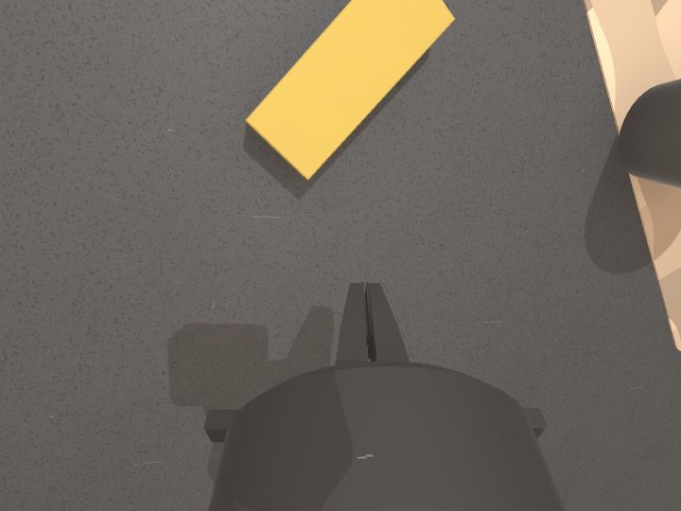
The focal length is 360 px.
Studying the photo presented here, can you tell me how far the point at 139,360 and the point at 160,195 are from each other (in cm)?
9.6

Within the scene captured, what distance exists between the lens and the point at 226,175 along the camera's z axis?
18.8cm

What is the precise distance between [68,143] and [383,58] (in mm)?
150

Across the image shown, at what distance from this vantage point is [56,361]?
197mm

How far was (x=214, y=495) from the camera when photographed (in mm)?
81

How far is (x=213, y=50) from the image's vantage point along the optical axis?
0.17 m

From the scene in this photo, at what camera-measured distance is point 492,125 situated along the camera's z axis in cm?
21.2

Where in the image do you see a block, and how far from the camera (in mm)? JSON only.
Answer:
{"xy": [345, 77], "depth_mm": 164}

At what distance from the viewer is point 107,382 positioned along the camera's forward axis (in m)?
0.21

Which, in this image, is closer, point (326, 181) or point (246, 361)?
point (326, 181)

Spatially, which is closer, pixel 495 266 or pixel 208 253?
pixel 208 253

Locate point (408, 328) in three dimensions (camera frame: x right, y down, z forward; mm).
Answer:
(45, 49, 242)

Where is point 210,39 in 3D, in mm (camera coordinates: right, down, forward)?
(-60, -100, 168)

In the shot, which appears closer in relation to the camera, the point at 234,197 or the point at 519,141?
the point at 234,197

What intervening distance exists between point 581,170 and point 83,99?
0.28 meters

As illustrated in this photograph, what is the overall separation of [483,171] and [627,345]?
8.17 inches

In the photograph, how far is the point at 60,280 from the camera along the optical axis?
0.606 feet

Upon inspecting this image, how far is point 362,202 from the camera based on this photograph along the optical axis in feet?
0.69
